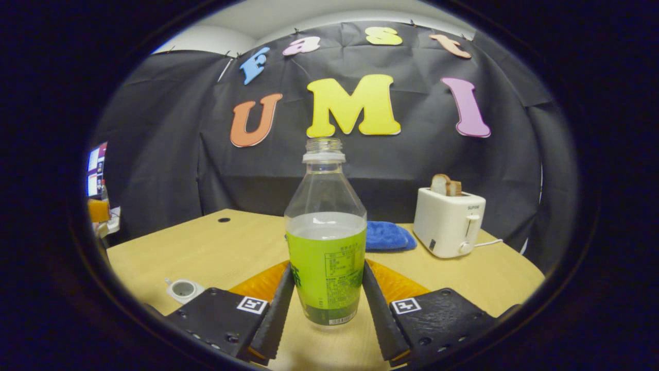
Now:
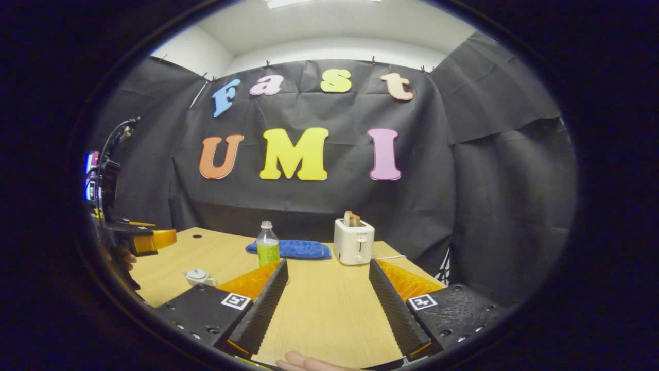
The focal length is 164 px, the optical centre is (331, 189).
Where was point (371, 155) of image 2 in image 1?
[453, 105]
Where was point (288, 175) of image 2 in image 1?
[346, 130]
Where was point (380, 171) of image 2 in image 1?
[467, 125]
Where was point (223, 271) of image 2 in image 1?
[242, 272]
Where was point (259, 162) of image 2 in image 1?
[305, 119]
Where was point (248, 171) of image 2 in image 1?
[291, 131]
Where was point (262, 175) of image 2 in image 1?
[310, 133]
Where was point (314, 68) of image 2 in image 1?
[353, 28]
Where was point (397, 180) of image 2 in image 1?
[487, 138]
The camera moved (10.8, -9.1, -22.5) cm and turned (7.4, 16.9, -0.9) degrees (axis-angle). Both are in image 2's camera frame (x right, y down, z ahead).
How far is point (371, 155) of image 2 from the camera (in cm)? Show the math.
Match in image 1: (453, 105)
Lens distortion: too large to triangulate
Depth by eye ~ 80.0 cm
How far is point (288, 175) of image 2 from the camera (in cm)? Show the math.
Match in image 1: (346, 130)
Lens distortion: too large to triangulate
Depth by eye ~ 81.6 cm
